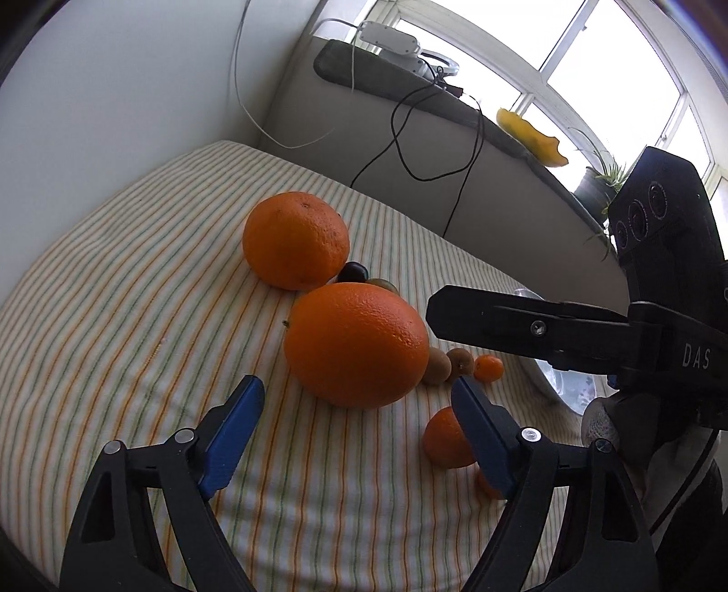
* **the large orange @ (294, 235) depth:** 16 centimetres
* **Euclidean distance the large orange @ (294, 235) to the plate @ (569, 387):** 34 centimetres
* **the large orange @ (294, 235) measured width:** 7 centimetres
